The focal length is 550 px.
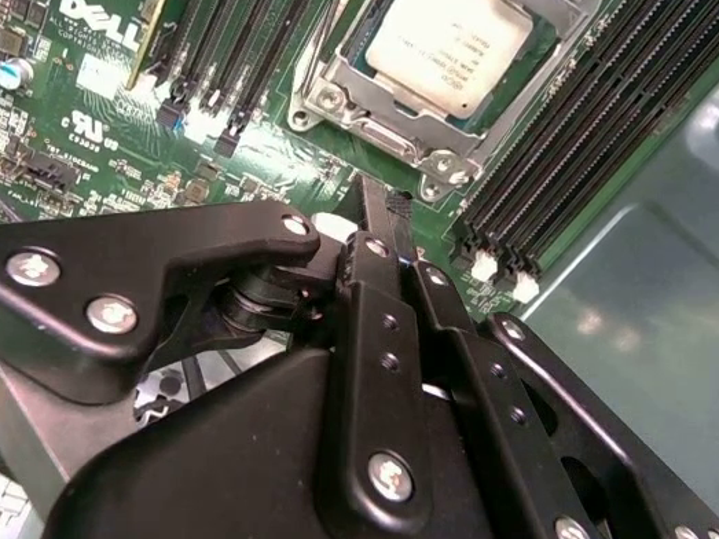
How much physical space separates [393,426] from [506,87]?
147 millimetres

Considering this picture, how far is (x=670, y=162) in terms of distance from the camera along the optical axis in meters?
0.196

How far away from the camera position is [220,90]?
178mm

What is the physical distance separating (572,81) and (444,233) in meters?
0.071

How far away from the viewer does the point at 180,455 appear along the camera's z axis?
6.0 cm

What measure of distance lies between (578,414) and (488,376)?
0.083 ft

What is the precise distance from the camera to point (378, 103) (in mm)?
181

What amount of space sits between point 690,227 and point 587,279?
0.042 metres

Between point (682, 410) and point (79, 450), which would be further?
point (682, 410)

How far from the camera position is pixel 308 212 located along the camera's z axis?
0.210m

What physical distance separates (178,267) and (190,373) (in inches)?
4.84

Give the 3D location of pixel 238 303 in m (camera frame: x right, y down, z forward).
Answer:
(-0.024, 0.007, 0.108)

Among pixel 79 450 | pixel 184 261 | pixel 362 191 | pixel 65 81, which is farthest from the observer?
pixel 65 81

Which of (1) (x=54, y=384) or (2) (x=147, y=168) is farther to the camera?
(2) (x=147, y=168)

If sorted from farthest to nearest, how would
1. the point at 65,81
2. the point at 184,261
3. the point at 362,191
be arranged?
the point at 65,81, the point at 362,191, the point at 184,261

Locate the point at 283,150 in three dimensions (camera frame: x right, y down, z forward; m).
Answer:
(-0.027, -0.043, 0.195)

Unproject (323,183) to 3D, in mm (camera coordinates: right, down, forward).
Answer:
(-13, -32, 203)

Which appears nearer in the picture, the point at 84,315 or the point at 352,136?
the point at 84,315

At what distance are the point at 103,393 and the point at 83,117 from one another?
15.1 centimetres

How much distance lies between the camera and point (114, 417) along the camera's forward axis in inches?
2.68

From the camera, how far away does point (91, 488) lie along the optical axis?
0.174 feet

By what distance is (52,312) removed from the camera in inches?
2.50

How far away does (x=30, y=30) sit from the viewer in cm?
16.8
